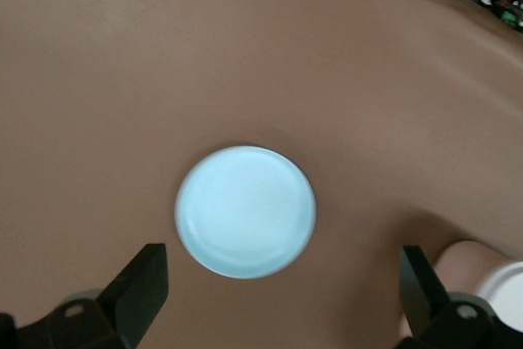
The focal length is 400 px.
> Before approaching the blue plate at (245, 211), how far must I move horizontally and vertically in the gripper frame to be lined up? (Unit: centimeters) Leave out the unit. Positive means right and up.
(-7.9, -10.4)
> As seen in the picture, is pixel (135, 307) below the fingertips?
yes
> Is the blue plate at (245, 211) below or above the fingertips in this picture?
above
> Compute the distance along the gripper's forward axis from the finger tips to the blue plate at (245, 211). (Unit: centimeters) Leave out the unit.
38.4
